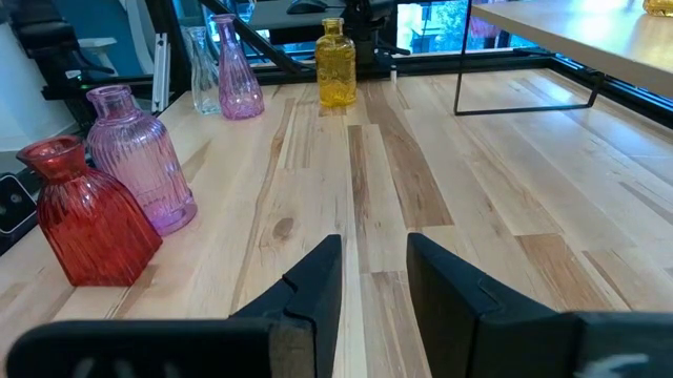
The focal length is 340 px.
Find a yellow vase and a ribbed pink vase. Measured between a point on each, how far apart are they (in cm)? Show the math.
Yellow vase: at (334, 46), depth ~ 51.7 cm
Ribbed pink vase: at (129, 140), depth ~ 27.0 cm
Gap in the image plane ~ 23.7 cm
Depth gap = 51.7 - 27.0 = 24.7 cm
Distance = sqrt(gap in the image plane**2 + depth gap**2) = sqrt(23.7**2 + 24.7**2) = 34.2 cm
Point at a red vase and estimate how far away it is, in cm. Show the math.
Location: (103, 239)
Opposite edges: (49, 139), (128, 285)
Size in the image = sqrt((128 - 49)**2 + (285 - 139)**2) = 166 px
Physical size ~ 11.8 cm
Distance from the camera = focal length * physical size / size in the image = 340 * 11.8 / 166 = 24.2 cm
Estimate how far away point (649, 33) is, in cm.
24.0
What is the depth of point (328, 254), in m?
0.09
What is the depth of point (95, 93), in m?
0.26
